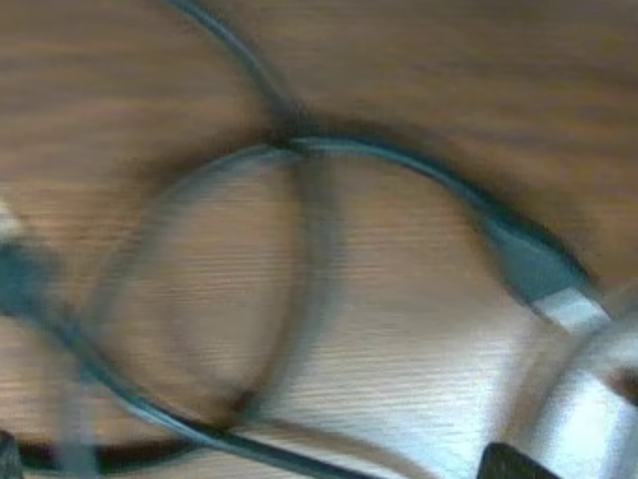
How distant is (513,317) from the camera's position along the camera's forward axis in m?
0.207

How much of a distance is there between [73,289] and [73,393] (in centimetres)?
3.0

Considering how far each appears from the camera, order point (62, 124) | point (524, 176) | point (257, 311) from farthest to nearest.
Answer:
point (524, 176) → point (257, 311) → point (62, 124)

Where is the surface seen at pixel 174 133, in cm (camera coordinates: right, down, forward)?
(-4.0, -2.9, 16.5)

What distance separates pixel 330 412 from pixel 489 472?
0.099 m

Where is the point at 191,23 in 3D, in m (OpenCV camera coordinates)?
(-0.034, -0.058, 0.162)

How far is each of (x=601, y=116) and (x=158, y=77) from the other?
0.467 ft

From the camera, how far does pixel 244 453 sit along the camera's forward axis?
183 millimetres

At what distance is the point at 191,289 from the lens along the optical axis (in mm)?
172

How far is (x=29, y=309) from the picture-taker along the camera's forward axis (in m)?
0.159

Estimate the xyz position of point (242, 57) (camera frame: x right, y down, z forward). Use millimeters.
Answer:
(-21, -50, 168)

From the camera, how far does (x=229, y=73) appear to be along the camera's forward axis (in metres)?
0.167

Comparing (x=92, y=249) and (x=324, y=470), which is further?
(x=324, y=470)

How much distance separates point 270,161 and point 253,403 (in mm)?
73

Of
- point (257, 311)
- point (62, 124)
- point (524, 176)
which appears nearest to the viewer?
point (62, 124)

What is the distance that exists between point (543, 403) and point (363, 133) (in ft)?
0.375

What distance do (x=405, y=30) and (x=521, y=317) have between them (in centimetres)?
10.0

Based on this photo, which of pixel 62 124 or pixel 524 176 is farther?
pixel 524 176

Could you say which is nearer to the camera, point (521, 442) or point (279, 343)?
point (279, 343)

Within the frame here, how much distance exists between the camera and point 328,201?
0.595 feet

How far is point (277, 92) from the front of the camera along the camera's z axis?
0.565 feet

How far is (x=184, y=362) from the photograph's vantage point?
0.174 metres

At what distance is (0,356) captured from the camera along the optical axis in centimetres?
15.8
